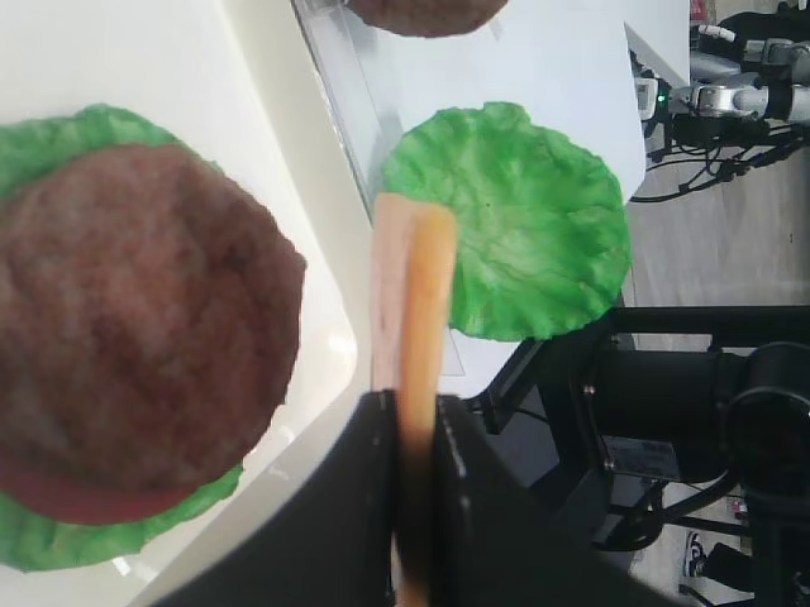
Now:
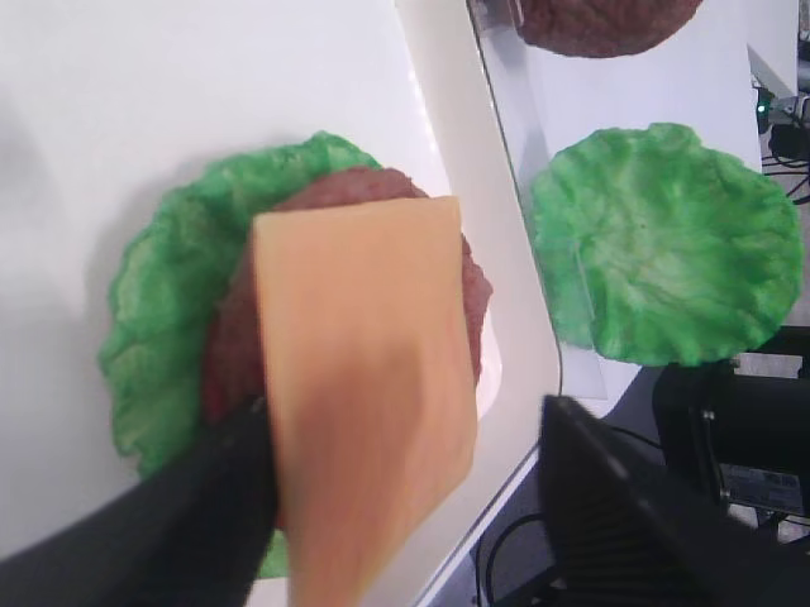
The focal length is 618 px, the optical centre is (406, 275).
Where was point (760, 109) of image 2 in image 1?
[659, 99]
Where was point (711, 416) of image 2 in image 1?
[591, 390]
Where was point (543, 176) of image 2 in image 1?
[393, 157]
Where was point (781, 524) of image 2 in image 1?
[663, 490]
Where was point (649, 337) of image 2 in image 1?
[506, 313]
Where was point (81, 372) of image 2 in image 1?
out of view
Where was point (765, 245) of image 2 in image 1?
[596, 219]
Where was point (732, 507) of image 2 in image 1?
[617, 478]
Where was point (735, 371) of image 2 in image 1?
[619, 347]
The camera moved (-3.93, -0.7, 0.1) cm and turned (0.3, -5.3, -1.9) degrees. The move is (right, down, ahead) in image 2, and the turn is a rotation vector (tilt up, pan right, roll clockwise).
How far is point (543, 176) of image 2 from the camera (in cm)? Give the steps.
Match in image 1: (393, 157)
Lens distortion: small
Without the rotation = (393, 157) rotated by (-0.3, 5.3, 1.9) degrees = (454, 161)
Disparity in x = 454 - 543 = -89 px
Pixels from centre = 454 - 406 = 48 px
Depth = (focal length * move right - pixels from centre * move ahead) / disparity = (618 * (-3.93) - 48 * 0.1) / (-89) = (-2428.74 - 4.8) / (-89) = -2433.54 / (-89) = 27.3 cm
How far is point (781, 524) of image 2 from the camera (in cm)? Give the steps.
Match in image 1: (663, 490)
Lens distortion: small
Without the rotation = (663, 490) rotated by (-0.3, 5.3, 1.9) degrees = (726, 513)
Disparity in x = 726 - 781 = -55 px
Pixels from centre = 726 - 406 = 320 px
Depth = (focal length * move right - pixels from centre * move ahead) / disparity = (618 * (-3.93) - 320 * 0.1) / (-55) = (-2428.74 - 32) / (-55) = -2460.74 / (-55) = 44.7 cm
